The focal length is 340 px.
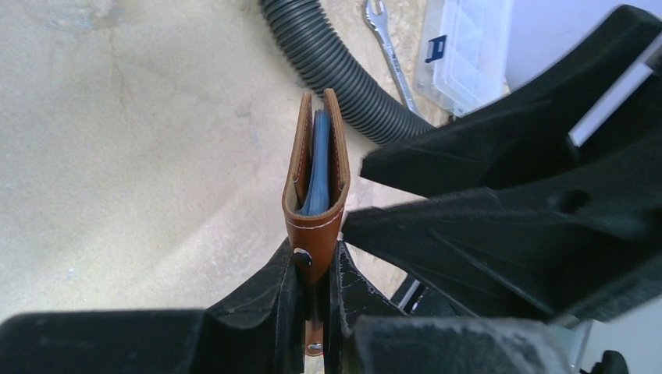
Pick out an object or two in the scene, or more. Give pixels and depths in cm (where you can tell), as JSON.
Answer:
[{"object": "grey corrugated hose", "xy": [336, 70], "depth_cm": 28.0}, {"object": "wrench", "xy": [384, 39], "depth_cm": 36.2}, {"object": "clear plastic box", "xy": [468, 47]}]

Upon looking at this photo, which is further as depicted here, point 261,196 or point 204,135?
point 261,196

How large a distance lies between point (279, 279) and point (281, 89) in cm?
22.8

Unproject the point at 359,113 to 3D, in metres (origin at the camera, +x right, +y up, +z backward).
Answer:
(0.021, 0.069, -0.304)

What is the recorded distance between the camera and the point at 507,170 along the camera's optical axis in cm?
15.7

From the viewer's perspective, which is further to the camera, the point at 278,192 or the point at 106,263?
the point at 278,192

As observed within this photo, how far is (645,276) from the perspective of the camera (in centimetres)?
9.4

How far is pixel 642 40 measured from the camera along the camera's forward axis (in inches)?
4.55

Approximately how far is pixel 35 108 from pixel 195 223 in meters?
0.114

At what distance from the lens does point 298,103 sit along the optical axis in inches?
11.84

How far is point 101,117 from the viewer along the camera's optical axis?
209mm

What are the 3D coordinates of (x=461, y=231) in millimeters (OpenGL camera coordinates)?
(44, -15, -118)

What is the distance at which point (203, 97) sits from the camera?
248 mm

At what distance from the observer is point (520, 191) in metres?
0.106

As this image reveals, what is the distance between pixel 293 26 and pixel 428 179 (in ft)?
0.562

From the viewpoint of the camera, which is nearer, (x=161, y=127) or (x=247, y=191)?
(x=161, y=127)

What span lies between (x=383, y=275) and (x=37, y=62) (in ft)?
1.102

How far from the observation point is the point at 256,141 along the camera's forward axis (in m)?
0.276
